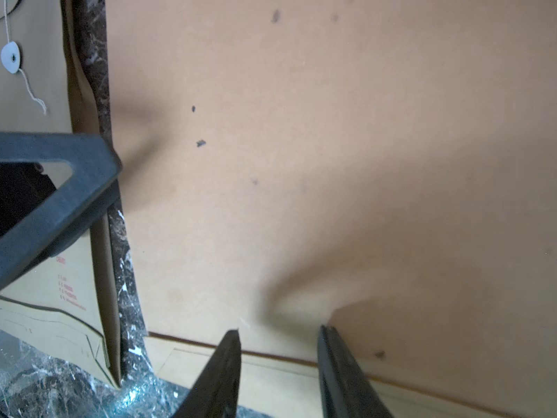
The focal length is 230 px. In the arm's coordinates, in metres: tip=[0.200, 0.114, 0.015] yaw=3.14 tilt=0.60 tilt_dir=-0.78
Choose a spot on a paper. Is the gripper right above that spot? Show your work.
Paper: pixel (345, 162)
Where the gripper would land: (288, 333)
Offset right in the image ≈ 0.023 m
Offset up in the image ≈ 0.066 m
Image right, in the arm's axes = (cos(yaw), sin(yaw)) = (cos(3.14), sin(3.14)) = (-1.000, 0.002)
Image up, in the arm's axes = (-sin(yaw), cos(yaw)) = (-0.002, -1.000)
Move = offset right · image right + offset up · image up = 0.023 · (-1.000, 0.002) + 0.066 · (-0.002, -1.000) = (-0.023, -0.066) m
New position = tip + move = (0.200, 0.114) + (-0.023, -0.066) = (0.177, 0.048) m
Distance to move = √((-0.023)² + (-0.066)²) = 0.070 m
Lined up (within 0.02 m)? 0.070 ≥ 0.02, so no
